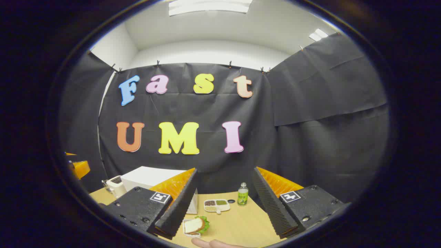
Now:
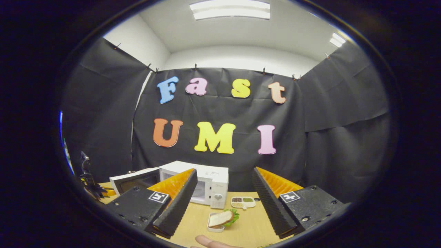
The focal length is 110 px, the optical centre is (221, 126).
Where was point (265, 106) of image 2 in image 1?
[230, 101]
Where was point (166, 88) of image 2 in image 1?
[127, 88]
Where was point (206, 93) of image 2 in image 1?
[166, 91]
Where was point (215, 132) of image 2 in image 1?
[178, 132]
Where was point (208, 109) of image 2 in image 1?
[169, 108]
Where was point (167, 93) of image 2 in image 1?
[128, 94]
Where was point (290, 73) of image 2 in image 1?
[259, 66]
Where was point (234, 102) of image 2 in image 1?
[197, 98]
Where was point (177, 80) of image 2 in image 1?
[138, 79]
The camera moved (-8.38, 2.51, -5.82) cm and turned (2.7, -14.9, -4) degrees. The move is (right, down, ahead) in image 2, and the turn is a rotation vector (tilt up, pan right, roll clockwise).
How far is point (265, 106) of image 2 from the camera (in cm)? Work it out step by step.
Same point in image 1: (230, 101)
Lens distortion: small
With the camera's turn undone = (230, 101) rotated by (-2.7, 14.9, 4) degrees = (262, 107)
Disparity in x = 262 - 265 = -3 px, too small to triangulate
Estimated depth ≈ 98.7 cm
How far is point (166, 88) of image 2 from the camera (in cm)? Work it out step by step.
Same point in image 1: (127, 88)
Lens distortion: too large to triangulate
Estimated depth ≈ 101.5 cm
